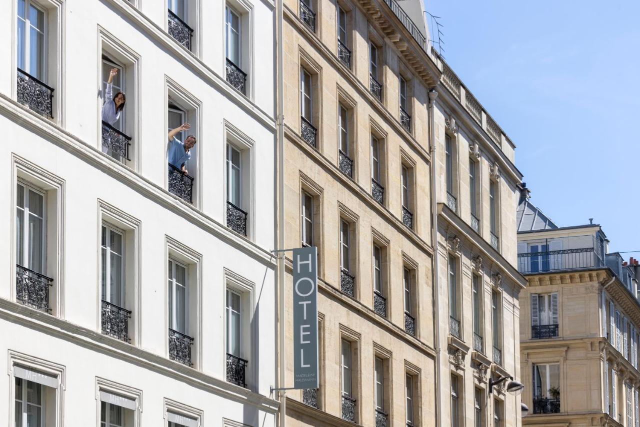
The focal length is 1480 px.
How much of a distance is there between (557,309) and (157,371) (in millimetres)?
38256

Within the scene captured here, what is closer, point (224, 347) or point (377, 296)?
point (224, 347)

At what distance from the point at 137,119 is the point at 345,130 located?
35.0ft

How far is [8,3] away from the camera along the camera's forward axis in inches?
809

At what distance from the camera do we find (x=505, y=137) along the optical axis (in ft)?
155

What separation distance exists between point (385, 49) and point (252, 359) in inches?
478

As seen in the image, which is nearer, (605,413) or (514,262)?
(514,262)

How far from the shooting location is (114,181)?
22766mm

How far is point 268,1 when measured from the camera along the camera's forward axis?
29.7 m

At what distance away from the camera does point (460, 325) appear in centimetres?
4019

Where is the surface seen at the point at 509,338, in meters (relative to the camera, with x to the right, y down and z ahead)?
(5.81, 3.84, 45.41)

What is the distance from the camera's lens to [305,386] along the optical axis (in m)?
27.9

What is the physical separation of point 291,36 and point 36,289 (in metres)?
11.8

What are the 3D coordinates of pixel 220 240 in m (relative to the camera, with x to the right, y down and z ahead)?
(-1.77, 0.49, 26.30)

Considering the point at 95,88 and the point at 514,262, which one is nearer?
the point at 95,88

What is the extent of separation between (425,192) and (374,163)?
3.48m

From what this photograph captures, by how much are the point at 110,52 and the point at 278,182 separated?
6.54m

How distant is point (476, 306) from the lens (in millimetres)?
42438

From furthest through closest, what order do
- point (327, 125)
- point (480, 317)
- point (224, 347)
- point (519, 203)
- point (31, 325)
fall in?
point (519, 203) → point (480, 317) → point (327, 125) → point (224, 347) → point (31, 325)

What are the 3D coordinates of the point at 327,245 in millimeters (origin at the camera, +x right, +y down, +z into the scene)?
(154, 680, 31406)

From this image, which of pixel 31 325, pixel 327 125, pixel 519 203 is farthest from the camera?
pixel 519 203

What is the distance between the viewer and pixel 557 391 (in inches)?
2296

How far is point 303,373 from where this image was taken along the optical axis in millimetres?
28188
